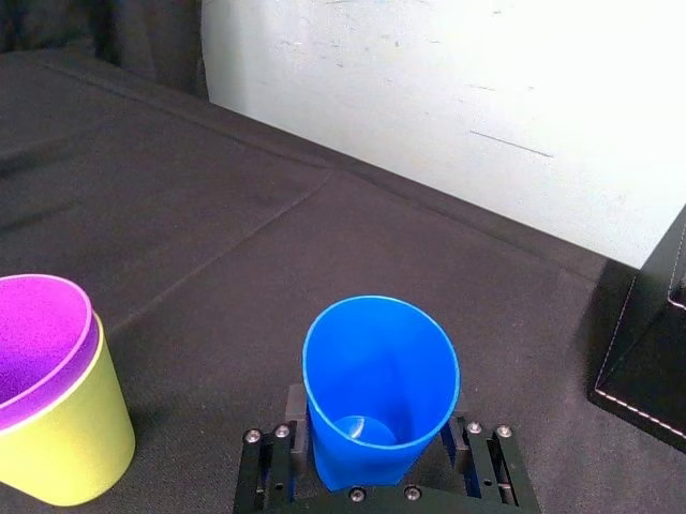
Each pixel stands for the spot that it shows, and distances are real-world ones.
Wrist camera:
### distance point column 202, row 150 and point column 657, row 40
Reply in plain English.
The real-world distance between point column 202, row 150 and point column 657, row 40 is approximately 50.0 cm.

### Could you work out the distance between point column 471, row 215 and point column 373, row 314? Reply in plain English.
Measured in 3D, the distance from point column 471, row 215 to point column 373, row 314 is 23.3 cm.

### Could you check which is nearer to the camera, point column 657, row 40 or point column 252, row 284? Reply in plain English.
When point column 657, row 40 and point column 252, row 284 are compared by distance to the camera, the closer is point column 252, row 284.

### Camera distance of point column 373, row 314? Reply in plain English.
The depth of point column 373, row 314 is 17.7 cm.

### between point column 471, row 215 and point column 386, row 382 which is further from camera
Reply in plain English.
From the camera's viewpoint, the farther of point column 471, row 215 and point column 386, row 382 is point column 471, row 215.

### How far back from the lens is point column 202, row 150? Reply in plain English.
From the viewpoint of this photo, point column 202, row 150 is 44.2 cm away.

